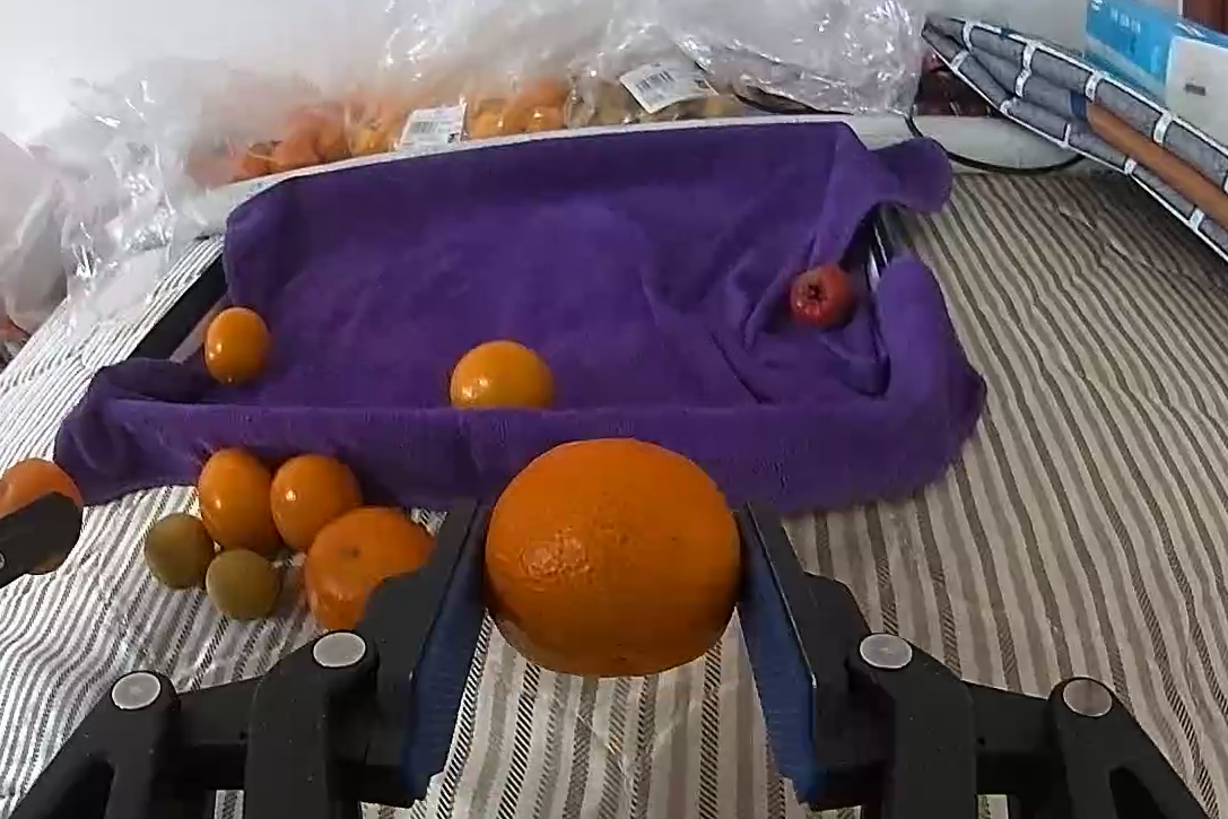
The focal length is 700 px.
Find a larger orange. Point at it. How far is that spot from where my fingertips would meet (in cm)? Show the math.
Where the fingertips would meet: at (616, 532), depth ≈ 12.9 cm
Larger orange: at (612, 555), depth ≈ 9.6 cm
Ahead = object depth - fingertip depth = 9.6 - 12.9 = -3.3 cm
Right of the fingertips ≈ -0.1 cm
Down from the fingertips ≈ -0.6 cm
Distance = √(ahead² + right² + down²) = √((-3.3)² + (-0.1)² + (-0.6)²) = 3.4 cm
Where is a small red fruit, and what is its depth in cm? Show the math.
Position in the image: (821, 295)
Opposite edges: (790, 287), (858, 303)
Size in pixels = √((858 - 790)² + (303 - 287)²) = 70 px
Physical size ≈ 2.6 cm
Distance = focal length × physical size / size in pixels = 700 × 2.6 / 70 = 26.0 cm
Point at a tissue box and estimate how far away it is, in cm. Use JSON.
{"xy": [1181, 69], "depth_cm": 26.2}
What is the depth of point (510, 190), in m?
0.37
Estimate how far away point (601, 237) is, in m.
0.33
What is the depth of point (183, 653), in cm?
18.4
